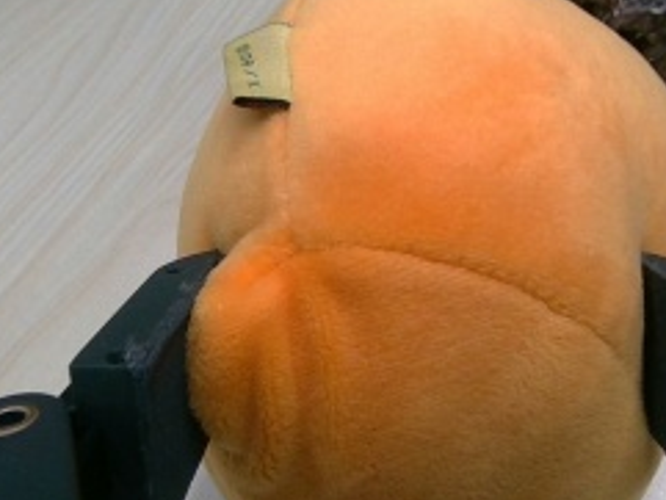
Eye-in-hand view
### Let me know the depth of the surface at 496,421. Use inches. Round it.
Depth: 3 in.

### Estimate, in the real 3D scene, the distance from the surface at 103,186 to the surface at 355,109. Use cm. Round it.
Around 21 cm.

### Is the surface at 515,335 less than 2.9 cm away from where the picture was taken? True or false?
False.

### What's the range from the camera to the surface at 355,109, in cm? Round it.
That's 8 cm.

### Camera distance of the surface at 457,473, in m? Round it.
It's about 0.07 m away.

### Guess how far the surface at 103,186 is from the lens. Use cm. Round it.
That's 26 cm.

